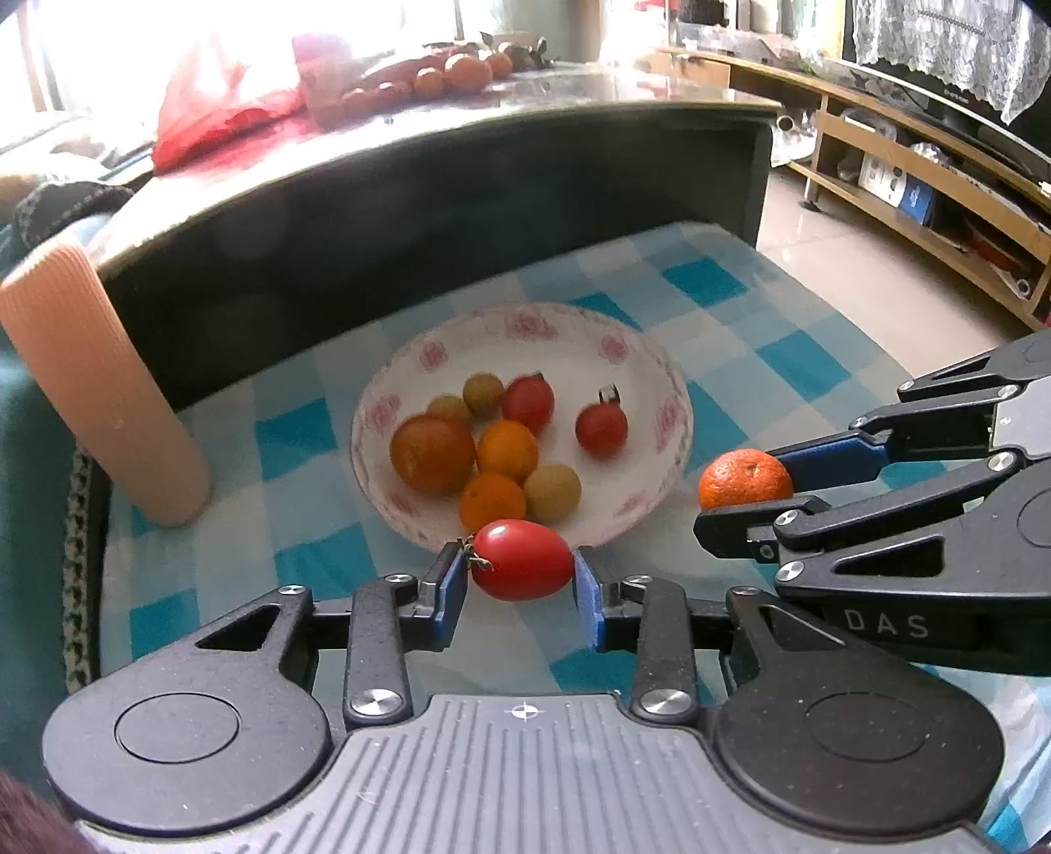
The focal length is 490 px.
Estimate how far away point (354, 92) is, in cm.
35.4
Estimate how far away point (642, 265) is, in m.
0.391
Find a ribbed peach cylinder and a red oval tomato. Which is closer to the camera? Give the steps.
Ribbed peach cylinder: pixel (118, 428), depth ~ 19.3 cm
Red oval tomato: pixel (531, 561), depth ~ 14.1 cm
Comparison: 14.1 < 19.3
Closer to the camera: red oval tomato
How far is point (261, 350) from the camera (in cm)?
33.2
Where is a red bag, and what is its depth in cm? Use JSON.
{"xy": [221, 93], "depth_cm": 45.3}
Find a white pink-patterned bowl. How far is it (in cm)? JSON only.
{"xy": [582, 351], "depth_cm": 30.9}
